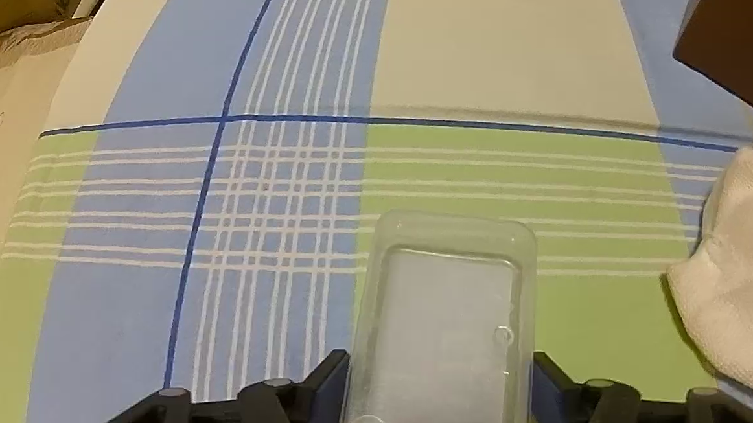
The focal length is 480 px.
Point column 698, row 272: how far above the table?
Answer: About 1.9 centimeters
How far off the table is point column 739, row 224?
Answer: About 3.6 centimeters
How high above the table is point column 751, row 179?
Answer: About 4.1 centimeters
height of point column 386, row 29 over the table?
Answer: About 0.0 centimeters
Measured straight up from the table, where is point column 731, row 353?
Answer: About 1.7 centimeters
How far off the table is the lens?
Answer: About 17.3 centimeters
